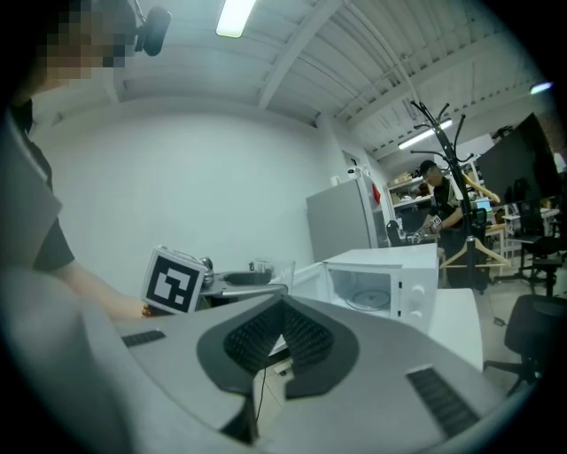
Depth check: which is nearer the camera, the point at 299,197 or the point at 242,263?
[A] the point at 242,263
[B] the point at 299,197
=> A
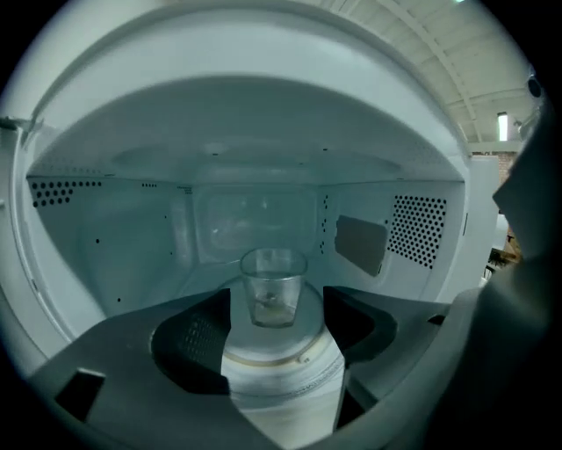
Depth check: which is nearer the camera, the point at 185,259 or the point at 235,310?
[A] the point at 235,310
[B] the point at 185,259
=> A
